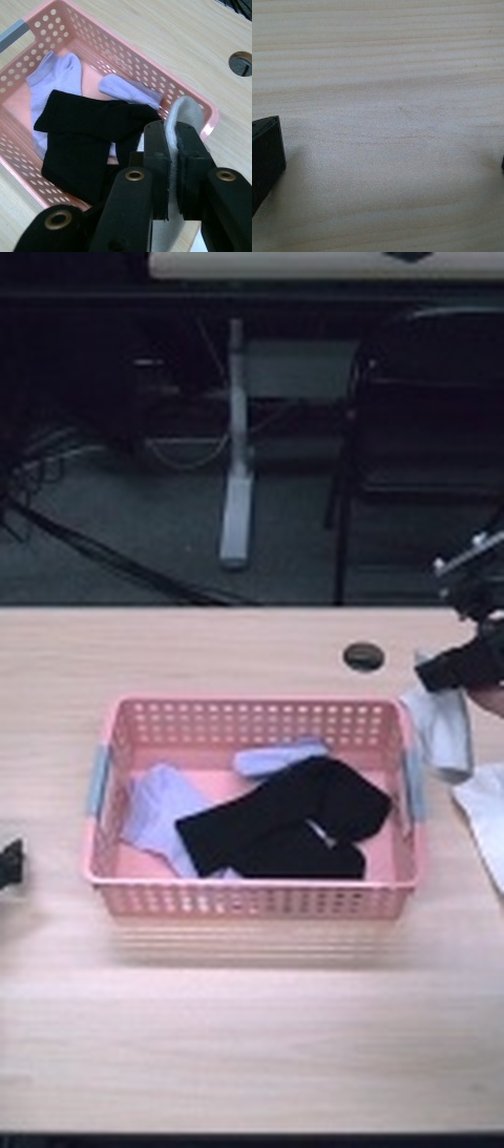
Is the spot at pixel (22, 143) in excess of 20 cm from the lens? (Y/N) Y
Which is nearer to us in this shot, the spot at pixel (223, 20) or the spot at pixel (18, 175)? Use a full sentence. Looking at the spot at pixel (223, 20) and the spot at pixel (18, 175), what sits nearer the lens is the spot at pixel (18, 175).
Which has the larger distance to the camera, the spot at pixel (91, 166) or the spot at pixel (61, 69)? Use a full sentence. Of the spot at pixel (91, 166) and the spot at pixel (61, 69), the more distant from the viewpoint is the spot at pixel (61, 69).
